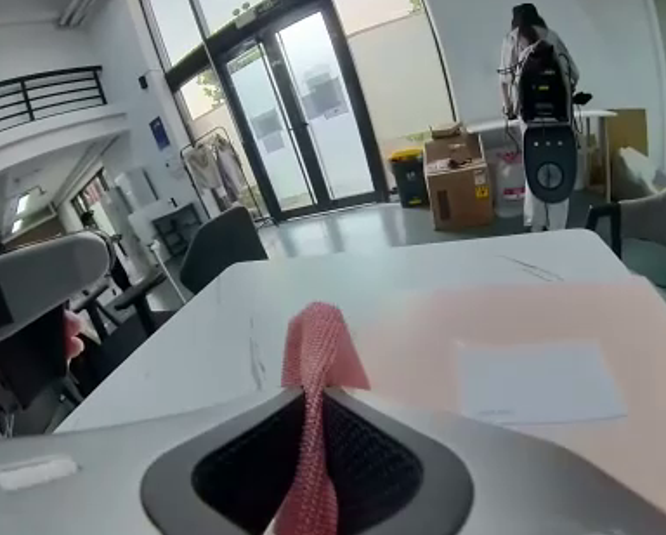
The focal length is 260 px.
(1) Does the white label at (540, 384) sit beyond the 300mm mark from the camera?
Solution: no
(2) What is the distance between the white table at (203, 329) and the white label at (540, 384), measured point to point? Reply in plain English.
Solution: Approximately 418mm.
(3) Please determine whether the white table at (203, 329) is closer to the camera than pixel (372, 162).
Solution: yes
(4) the depth at pixel (203, 25)? Reply in plain English.
Solution: It's roughly 2336mm from the lens.
(5) What's the distance between pixel (372, 162) and pixel (430, 318)? Reply in plain English.
Solution: That's roughly 2845mm.
(6) So how far away from us is pixel (430, 318) in this picture? Reply in plain English.
Solution: Approximately 266mm.
(7) Which is nearest the camera out of pixel (380, 318) and pixel (469, 54)? Reply in plain English.
Solution: Pixel (380, 318) sits closer.
